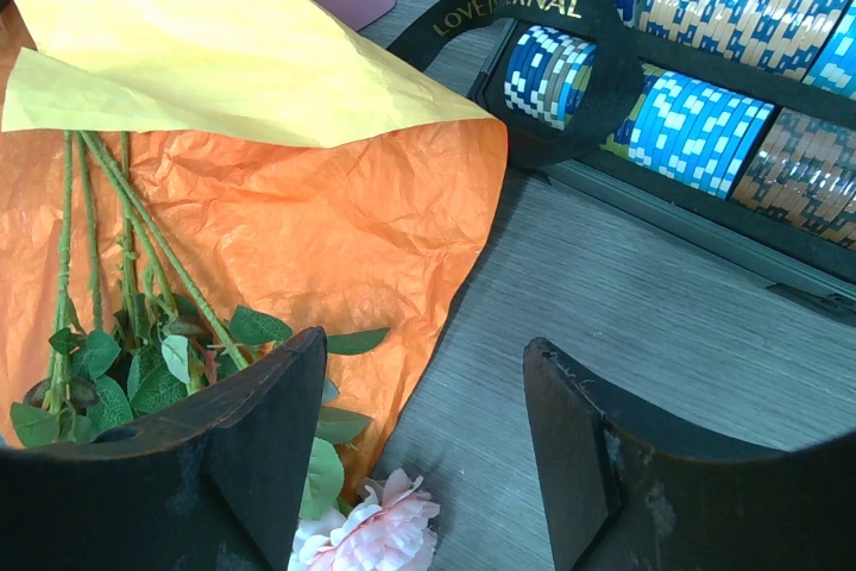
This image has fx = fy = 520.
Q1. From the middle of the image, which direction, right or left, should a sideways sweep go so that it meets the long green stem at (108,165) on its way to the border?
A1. left

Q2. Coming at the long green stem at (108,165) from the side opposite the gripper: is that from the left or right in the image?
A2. left

